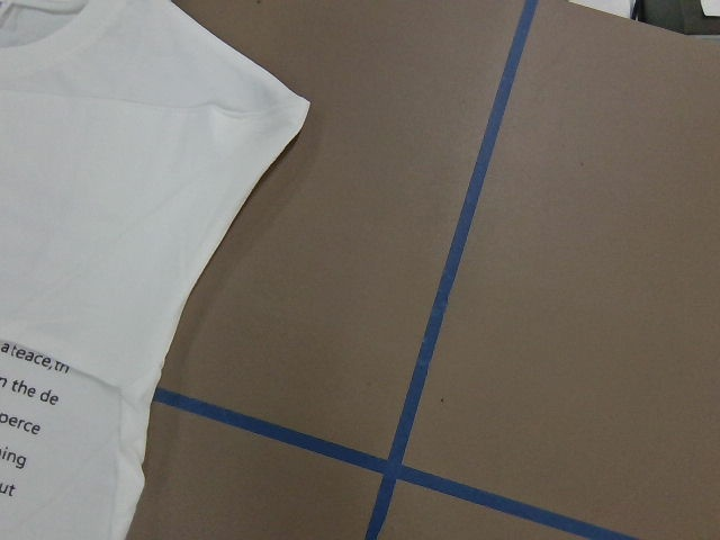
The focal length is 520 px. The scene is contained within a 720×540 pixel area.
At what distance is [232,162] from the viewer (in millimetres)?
404

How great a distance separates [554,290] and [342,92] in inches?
8.93

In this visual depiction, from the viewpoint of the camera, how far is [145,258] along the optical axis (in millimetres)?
391

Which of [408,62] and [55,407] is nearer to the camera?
[55,407]

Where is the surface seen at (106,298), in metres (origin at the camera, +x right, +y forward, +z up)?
(-0.189, 0.385, -0.022)

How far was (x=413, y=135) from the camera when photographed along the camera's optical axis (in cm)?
41.3

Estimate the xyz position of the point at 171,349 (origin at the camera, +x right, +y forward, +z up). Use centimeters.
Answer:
(-13.9, 38.1, -5.9)

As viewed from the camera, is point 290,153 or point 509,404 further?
point 290,153

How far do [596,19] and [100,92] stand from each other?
1.345ft

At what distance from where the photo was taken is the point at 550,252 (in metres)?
0.398

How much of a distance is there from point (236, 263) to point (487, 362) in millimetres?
201

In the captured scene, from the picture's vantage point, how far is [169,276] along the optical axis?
0.388 m

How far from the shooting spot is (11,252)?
1.283 ft

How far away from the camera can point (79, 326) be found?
381mm

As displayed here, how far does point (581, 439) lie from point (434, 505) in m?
0.116

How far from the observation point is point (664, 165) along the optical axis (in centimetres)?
41.2

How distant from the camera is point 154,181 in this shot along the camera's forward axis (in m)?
0.402

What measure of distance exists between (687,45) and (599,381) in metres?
0.289

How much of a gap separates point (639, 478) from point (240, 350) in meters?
0.302

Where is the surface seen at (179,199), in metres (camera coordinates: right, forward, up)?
(-0.140, 0.399, 0.053)

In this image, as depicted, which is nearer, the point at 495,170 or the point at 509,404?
the point at 509,404
